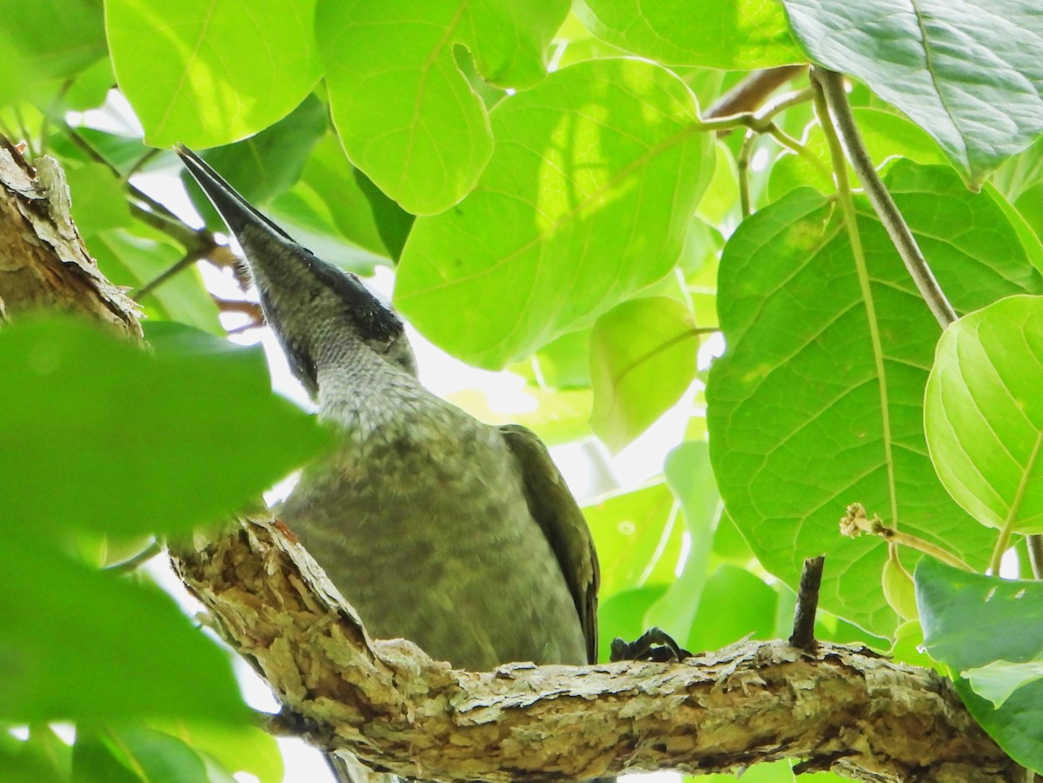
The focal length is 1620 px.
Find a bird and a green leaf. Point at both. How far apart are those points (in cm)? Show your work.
Bird: pixel (417, 475), depth ~ 52.0 cm
Green leaf: pixel (561, 213), depth ~ 47.2 cm
Offset in the image plane ~ 9.1 cm
Depth offset = 52.0 - 47.2 = 4.8 cm
Straight-line distance = sqrt(offset in the image plane**2 + depth offset**2) = sqrt(9.1**2 + 4.8**2) = 10.3 cm
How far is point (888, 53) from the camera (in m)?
0.372
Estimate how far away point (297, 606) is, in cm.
36.5
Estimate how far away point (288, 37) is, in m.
0.421
